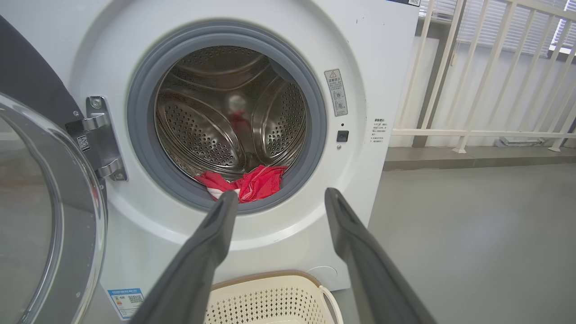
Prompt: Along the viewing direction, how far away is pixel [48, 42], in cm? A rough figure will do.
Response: Pixel [48, 42] sits about 26 cm away.

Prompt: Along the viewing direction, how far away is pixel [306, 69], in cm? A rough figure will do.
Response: Pixel [306, 69] sits about 36 cm away.

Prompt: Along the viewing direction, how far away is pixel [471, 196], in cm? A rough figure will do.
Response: Pixel [471, 196] sits about 118 cm away.

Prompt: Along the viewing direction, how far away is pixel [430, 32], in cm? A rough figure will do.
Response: Pixel [430, 32] sits about 136 cm away.

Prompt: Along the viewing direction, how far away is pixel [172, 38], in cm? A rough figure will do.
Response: Pixel [172, 38] sits about 31 cm away.

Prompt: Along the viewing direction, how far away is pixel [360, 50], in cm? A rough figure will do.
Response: Pixel [360, 50] sits about 35 cm away.

